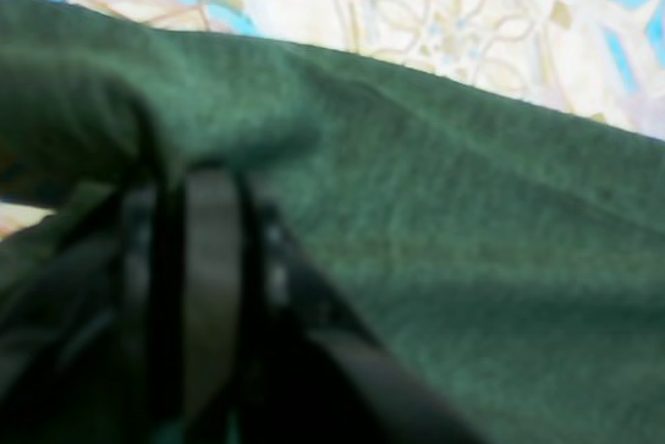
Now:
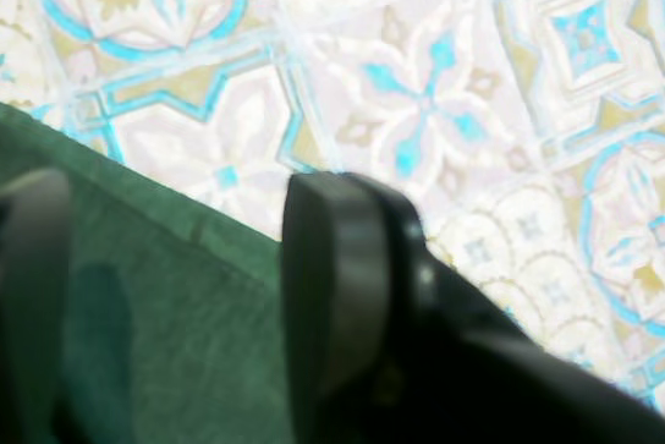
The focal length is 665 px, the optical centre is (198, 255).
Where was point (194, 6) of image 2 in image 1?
hidden
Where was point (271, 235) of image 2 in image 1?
out of view
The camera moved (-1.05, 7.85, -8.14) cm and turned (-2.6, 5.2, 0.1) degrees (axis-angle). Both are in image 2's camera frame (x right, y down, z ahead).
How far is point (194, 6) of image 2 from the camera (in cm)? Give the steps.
In image 1: hidden, so can't triangulate
Estimated depth ≈ 23.4 cm
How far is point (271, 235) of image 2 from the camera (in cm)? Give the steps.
In image 1: out of view, so can't triangulate
Estimated depth ≈ 23.2 cm
